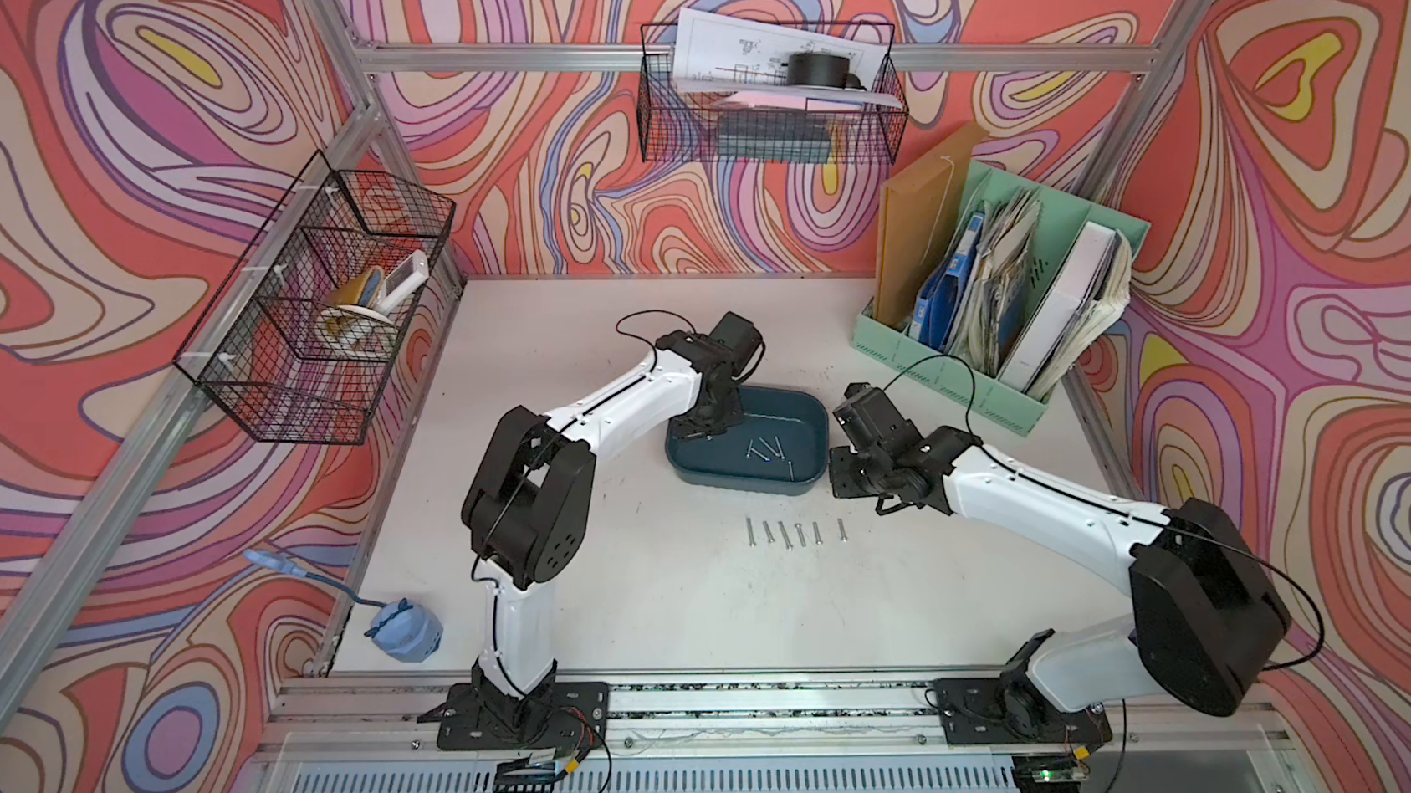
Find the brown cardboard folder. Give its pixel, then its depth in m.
(916, 207), 0.890 m
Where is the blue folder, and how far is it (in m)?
(937, 309), 0.996 m
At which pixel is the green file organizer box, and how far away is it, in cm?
(999, 291), 91.2 cm
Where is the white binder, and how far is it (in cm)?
(1085, 267), 87.3 cm
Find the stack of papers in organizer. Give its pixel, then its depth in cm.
(1008, 220), 95.1 cm
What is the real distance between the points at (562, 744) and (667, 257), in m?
0.819
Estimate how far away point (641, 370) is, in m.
0.624
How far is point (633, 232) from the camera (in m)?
1.194
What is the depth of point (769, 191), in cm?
113.2
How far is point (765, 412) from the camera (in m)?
1.013
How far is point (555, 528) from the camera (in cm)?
49.5
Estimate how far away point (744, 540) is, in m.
0.895
